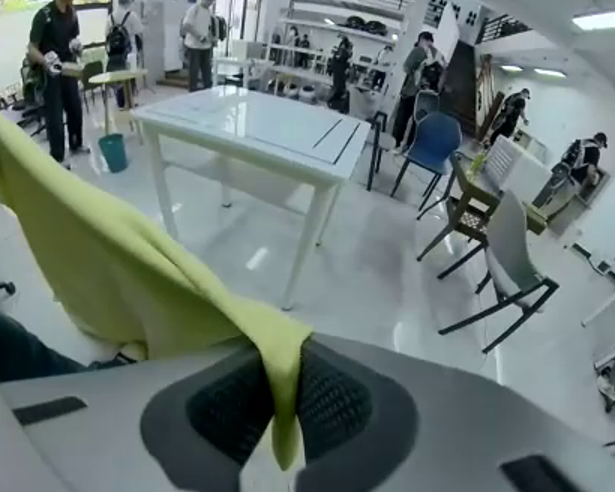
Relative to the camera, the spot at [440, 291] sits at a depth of 65in.
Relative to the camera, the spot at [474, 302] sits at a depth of 64in.
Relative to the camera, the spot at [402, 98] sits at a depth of 110in.
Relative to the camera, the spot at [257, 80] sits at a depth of 129in.
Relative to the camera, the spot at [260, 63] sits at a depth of 115in.
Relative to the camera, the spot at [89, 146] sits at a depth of 77in.
